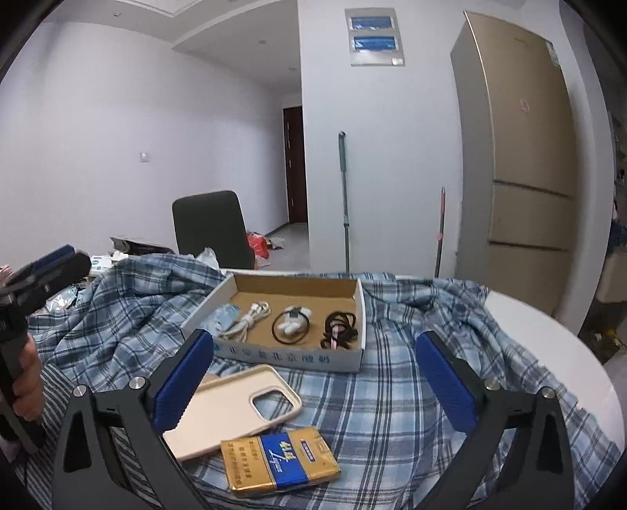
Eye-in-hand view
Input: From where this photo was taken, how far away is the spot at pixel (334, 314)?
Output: 34.4 cm
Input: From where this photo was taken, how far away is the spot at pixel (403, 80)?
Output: 103.3 cm
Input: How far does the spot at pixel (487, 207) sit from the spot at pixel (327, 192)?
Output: 91.6 cm
